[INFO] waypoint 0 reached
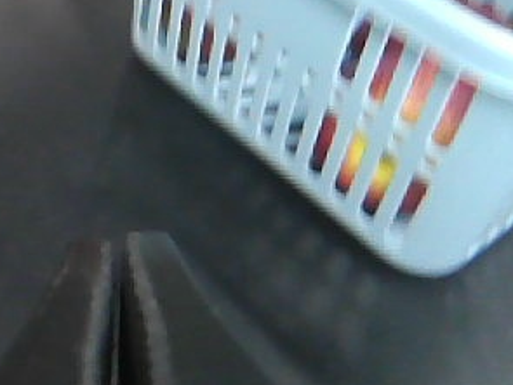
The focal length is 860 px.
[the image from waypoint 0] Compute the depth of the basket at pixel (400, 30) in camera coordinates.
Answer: 337 mm
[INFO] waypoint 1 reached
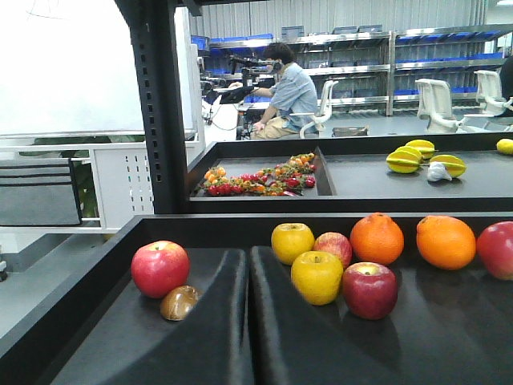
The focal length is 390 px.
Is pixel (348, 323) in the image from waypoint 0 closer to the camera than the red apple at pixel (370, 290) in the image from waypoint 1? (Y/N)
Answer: Y
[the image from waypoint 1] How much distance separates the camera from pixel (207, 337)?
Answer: 72 mm
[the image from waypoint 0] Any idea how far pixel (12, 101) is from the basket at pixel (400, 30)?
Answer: 223 mm
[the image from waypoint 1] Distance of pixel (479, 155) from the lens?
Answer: 1445 mm
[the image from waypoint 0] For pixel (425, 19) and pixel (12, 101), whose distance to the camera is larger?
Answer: Pixel (12, 101)
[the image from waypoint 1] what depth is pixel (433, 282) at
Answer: 678 mm
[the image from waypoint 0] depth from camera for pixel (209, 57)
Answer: 461 mm
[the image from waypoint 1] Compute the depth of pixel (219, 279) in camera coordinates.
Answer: 96 mm
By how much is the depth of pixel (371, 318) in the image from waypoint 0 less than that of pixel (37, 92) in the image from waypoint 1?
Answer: 1413 mm
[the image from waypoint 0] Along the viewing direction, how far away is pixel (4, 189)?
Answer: 413 mm
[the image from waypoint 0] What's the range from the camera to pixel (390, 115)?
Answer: 384 mm
